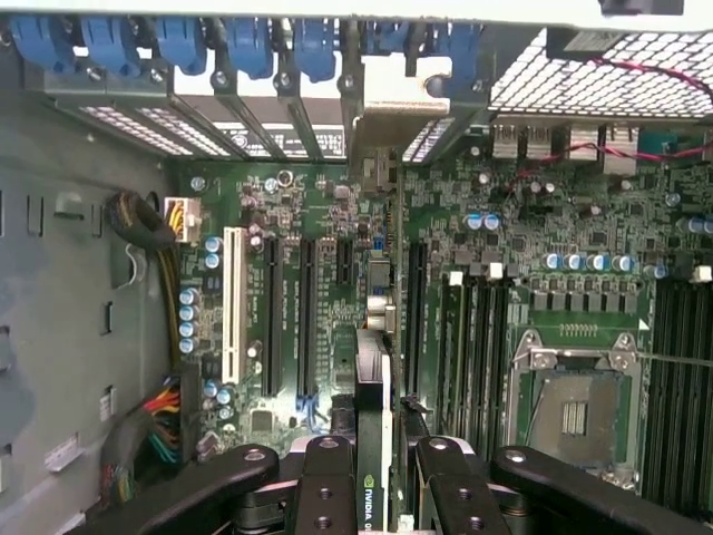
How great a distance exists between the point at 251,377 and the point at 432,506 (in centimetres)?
18.6

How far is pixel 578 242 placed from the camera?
0.249 meters

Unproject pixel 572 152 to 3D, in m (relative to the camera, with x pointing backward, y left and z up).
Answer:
(-0.218, -0.108, 0.060)

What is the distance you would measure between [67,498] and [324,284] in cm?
14.9

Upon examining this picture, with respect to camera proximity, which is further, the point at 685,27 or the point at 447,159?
the point at 447,159

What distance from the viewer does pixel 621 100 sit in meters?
0.187

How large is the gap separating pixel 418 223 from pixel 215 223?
0.377 feet

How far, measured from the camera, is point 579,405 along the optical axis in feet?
0.828

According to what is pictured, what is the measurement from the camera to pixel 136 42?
13.1 centimetres

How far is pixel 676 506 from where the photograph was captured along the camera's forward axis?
0.255 metres

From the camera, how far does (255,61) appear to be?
12.8cm

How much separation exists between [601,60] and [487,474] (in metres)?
0.128

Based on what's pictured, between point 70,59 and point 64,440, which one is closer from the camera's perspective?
point 70,59

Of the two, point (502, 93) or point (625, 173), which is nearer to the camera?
point (502, 93)

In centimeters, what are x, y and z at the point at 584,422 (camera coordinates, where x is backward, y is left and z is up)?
(-25.3, -13.3, -8.8)

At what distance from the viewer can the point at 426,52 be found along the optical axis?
133 mm

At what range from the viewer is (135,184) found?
212mm
